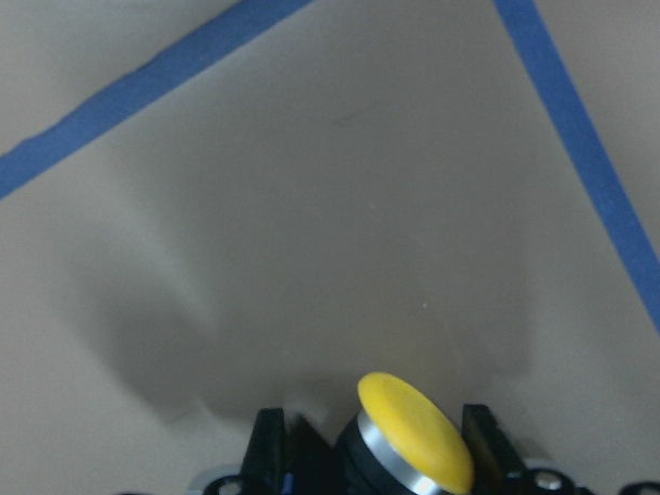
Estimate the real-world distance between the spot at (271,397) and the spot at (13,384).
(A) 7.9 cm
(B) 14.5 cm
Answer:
A
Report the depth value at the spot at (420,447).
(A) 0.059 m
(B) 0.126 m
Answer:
B
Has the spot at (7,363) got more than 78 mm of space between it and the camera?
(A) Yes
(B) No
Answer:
A
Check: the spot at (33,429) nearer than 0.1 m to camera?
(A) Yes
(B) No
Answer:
B
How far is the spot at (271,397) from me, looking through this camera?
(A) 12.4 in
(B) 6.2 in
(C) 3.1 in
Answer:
B
